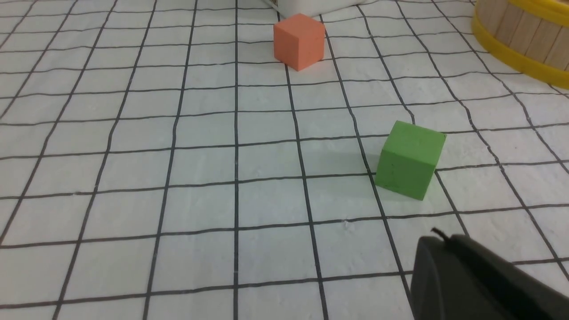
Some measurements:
Prompt: Is the surface at (x=194, y=301) less than 130 millimetres away from where the picture was taken? (Y/N)
Response: N

Prompt: Taking depth into account, what's the distance between the surface at (x=194, y=301) and the surface at (x=274, y=92)? No need to be exact. Say it as you would aloud.
Response: Two hundred nine millimetres

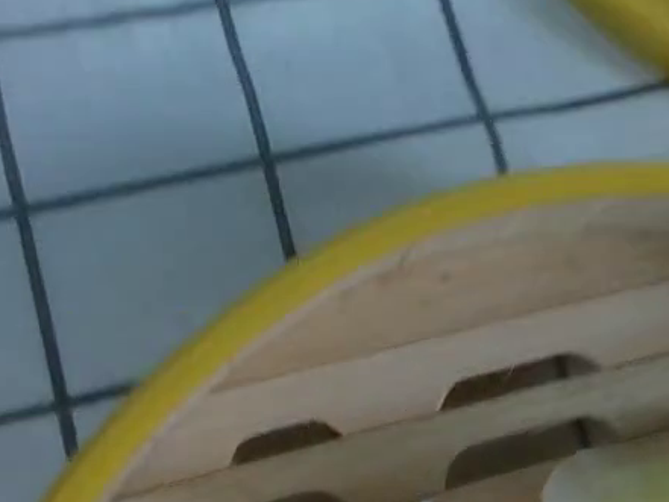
Prompt: Is the surface at (x=636, y=106) less than 200 millimetres away from where the picture was taken? (Y/N)
Response: N

Prompt: Taking depth into account, what's the distance between the surface at (x=175, y=470) and the surface at (x=117, y=143)? No need to be exact. Say it as you would aloud.
Response: Seventy-five millimetres

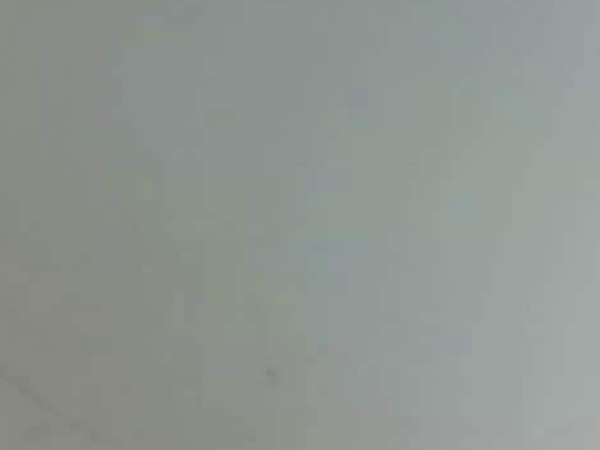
Prompt: Is the surface at (x=411, y=428) less than 300 millimetres away from where the picture was taken? (Y/N)
Response: N

Prompt: Taking depth into account, what's the distance between the surface at (x=465, y=4) and the surface at (x=67, y=396)? No need to be exact. Say it as you would aloud.
Response: Two hundred eighty millimetres

